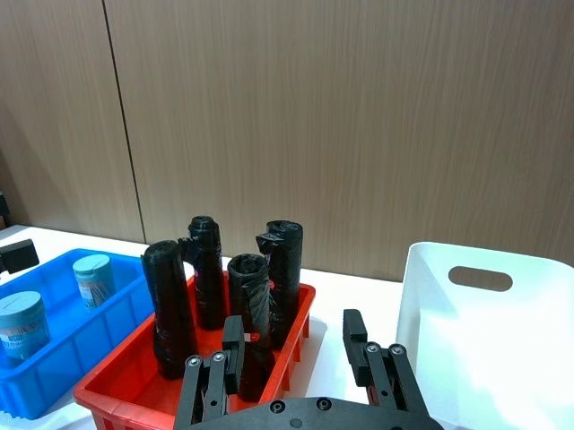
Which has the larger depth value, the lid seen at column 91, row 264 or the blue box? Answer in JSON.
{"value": "lid"}

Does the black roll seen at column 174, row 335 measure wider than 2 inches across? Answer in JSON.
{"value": false}

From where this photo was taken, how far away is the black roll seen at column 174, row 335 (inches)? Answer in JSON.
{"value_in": 15.5}

